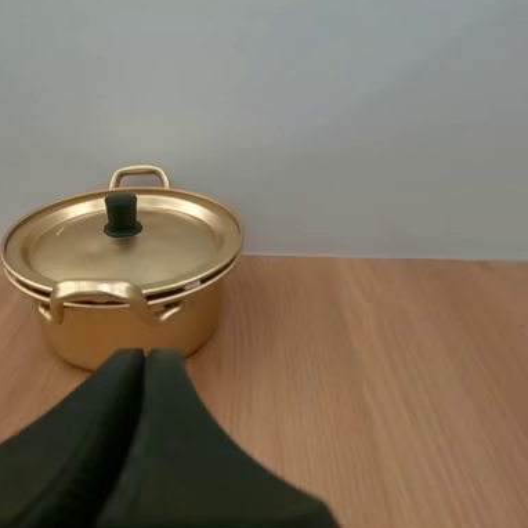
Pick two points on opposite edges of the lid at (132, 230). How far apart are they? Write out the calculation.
Physical span ≈ 16.4 cm
Endpoints: (10, 230), (241, 230)
Apparent span = 241 - 10 = 231 px
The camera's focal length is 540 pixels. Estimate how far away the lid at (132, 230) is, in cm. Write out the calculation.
Distance = focal length * physical span / apparent span = 540 * 16.4 / 231 = 38.3 cm
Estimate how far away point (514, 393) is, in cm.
33.2
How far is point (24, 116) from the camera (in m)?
0.473
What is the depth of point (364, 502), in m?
0.266
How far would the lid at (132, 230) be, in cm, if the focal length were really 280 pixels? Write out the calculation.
Distance = focal length * physical span / apparent span = 280 * 16.4 / 231 = 19.9 cm
